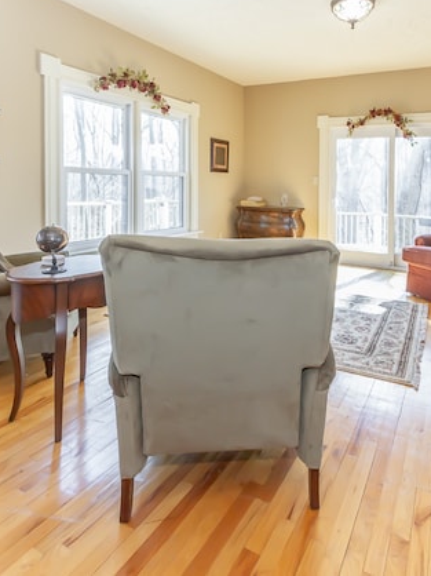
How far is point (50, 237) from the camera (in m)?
2.143
